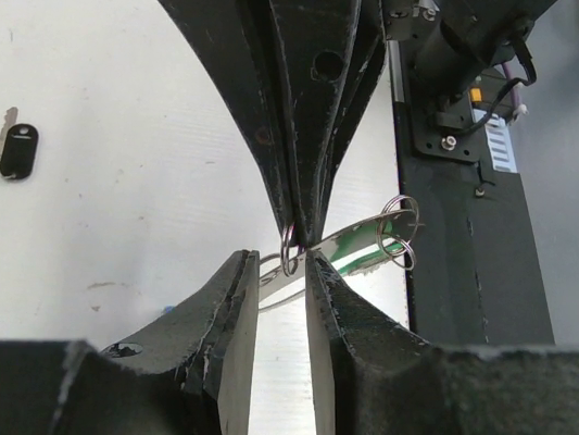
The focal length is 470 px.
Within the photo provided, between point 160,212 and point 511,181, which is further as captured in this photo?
point 511,181

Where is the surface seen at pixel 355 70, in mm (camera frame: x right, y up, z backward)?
(21, 48, -152)

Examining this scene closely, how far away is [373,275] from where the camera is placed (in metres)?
0.382

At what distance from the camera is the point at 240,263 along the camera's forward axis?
0.128 metres

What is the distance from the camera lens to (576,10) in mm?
616

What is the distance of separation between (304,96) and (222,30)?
28 mm

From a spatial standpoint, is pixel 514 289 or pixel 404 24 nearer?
pixel 404 24

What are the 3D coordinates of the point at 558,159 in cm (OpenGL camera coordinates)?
(28.3, 6.1, -49.3)

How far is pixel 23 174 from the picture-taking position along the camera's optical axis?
1.117 feet

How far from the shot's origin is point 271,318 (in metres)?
0.348

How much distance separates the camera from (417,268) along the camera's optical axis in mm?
396

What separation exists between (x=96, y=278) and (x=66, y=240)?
3.6cm

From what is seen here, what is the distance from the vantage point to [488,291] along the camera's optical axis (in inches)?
15.92

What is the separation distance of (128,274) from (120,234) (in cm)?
3.1

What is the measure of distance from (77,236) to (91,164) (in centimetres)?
5.9

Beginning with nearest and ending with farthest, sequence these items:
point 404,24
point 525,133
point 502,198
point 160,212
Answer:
point 404,24 → point 160,212 → point 502,198 → point 525,133

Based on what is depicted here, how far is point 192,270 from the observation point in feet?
1.141

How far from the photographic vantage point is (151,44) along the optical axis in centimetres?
41.9

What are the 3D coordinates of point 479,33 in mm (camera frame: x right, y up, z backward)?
(159, 154, -390)

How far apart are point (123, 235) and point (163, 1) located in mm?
255

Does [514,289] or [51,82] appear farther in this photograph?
[514,289]

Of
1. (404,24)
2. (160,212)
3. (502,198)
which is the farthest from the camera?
(502,198)
